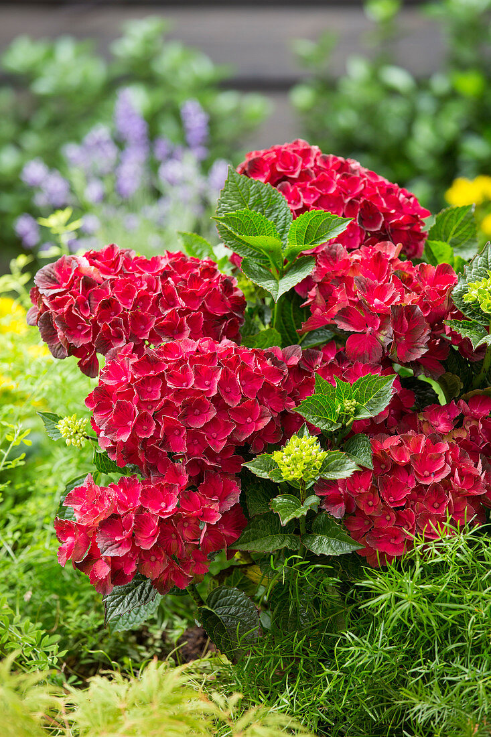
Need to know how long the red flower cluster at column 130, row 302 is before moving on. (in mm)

~146 mm

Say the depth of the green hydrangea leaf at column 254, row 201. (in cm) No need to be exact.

~76 cm

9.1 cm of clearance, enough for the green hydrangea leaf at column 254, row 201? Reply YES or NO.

YES

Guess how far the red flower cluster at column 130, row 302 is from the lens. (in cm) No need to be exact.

~71 cm

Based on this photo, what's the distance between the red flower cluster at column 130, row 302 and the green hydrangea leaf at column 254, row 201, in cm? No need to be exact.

~12 cm

